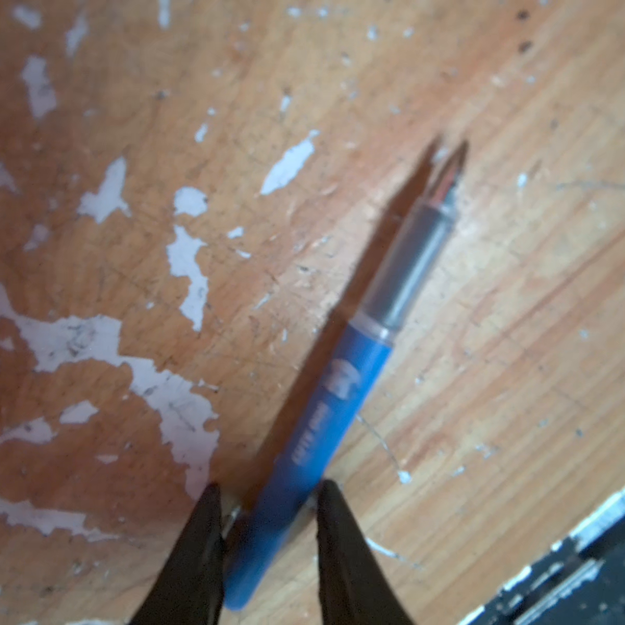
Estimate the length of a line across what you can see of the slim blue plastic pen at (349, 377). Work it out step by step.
Real size: about 1.2 cm
Opposite edges: (326, 365), (371, 389)
Apparent size = sqrt((371 - 326)^2 + (389 - 365)^2) = 51 px
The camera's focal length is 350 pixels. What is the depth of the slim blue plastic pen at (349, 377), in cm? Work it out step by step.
Distance = focal length * real size / apparent size = 350 * 1.2 / 51 = 8.2 cm
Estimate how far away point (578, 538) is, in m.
0.117
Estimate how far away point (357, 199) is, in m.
0.082
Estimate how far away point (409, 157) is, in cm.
8.1
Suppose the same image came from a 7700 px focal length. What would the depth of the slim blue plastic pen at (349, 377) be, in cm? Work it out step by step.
Distance = focal length * real size / apparent size = 7700 * 1.2 / 51 = 181.2 cm
